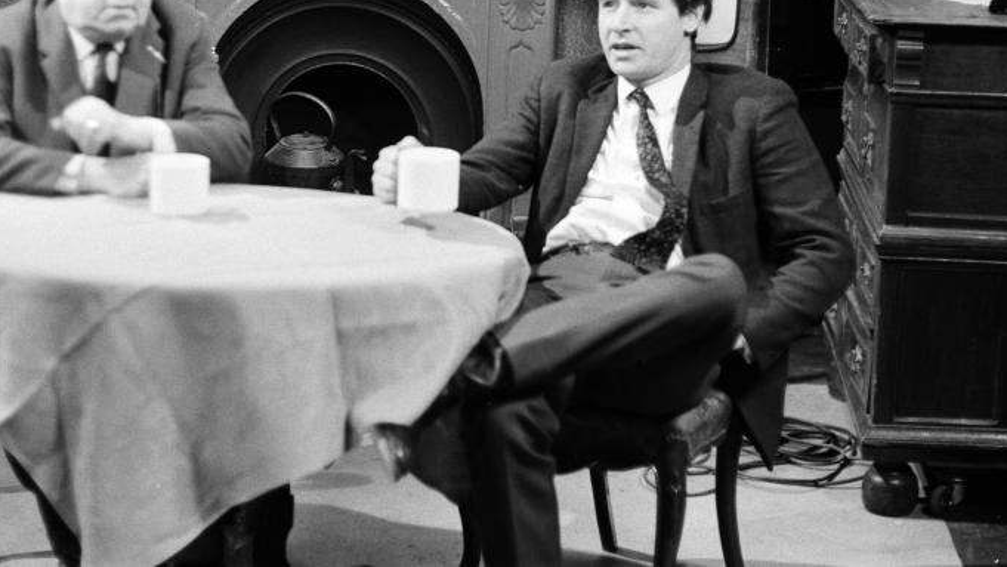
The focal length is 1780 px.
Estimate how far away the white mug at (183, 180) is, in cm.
277.1
